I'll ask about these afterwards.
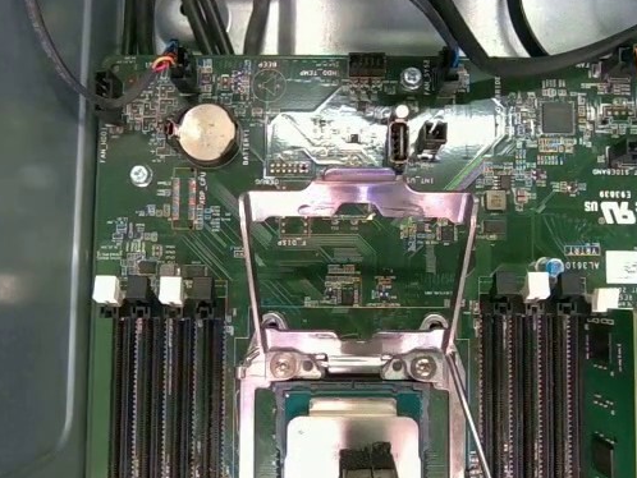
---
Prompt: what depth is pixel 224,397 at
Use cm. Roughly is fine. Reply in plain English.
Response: Roughly 17 centimetres.

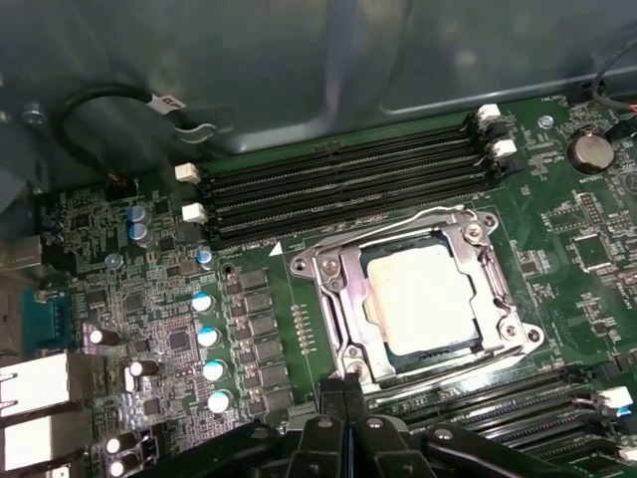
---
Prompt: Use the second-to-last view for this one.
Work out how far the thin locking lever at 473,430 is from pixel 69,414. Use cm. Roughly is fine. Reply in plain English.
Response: It comes to 13 centimetres.

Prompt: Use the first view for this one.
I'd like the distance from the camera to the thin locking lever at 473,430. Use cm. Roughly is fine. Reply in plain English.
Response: Estimated at 16 centimetres.

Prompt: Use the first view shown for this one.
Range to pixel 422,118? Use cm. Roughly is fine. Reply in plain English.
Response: That's 18 centimetres.

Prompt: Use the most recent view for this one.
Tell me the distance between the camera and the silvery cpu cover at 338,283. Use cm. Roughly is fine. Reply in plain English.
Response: Somewhere near 18 centimetres.

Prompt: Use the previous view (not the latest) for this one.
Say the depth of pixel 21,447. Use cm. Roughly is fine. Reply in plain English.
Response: Close to 14 centimetres.

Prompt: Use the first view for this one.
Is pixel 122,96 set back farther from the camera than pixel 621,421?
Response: Yes.

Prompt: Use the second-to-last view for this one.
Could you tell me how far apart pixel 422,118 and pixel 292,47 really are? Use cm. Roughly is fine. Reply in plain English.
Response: My estimate is 6 centimetres.

